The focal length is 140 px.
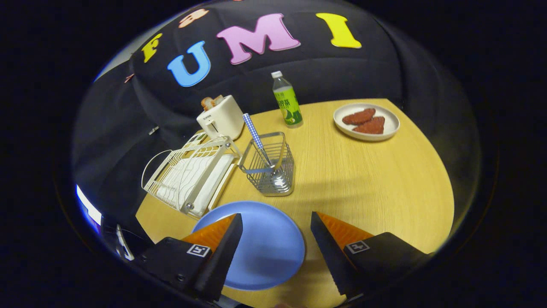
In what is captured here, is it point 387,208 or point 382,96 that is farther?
point 382,96

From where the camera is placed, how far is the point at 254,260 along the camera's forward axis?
0.171 m

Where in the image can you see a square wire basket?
(271, 164)

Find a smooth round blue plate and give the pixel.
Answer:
(260, 246)

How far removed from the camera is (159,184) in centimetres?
48.6

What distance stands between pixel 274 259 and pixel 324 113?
1.643 ft

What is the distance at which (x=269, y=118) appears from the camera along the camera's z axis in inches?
21.93

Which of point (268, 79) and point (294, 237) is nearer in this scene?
point (294, 237)

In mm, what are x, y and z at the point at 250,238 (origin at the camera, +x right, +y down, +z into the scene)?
(-46, 159, 207)

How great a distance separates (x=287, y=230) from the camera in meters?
0.197

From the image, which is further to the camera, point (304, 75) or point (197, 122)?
point (197, 122)

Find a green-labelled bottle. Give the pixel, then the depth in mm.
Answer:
(287, 102), 364 mm

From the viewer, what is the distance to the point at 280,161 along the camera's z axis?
217 mm

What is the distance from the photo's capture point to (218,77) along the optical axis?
0.546m

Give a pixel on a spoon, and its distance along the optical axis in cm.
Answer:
(257, 141), 26.9 cm

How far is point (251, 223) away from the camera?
0.228 m

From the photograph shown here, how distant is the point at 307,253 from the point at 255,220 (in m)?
0.116

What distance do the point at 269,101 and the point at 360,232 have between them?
0.694 metres

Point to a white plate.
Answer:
[346,128]

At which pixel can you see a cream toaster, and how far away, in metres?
[220, 115], 0.424 metres

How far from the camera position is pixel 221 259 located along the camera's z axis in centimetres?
6.4

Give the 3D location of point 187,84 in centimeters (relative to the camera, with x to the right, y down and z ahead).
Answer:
(-51.9, -50.0, 57.3)

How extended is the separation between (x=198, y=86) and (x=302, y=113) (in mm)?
605
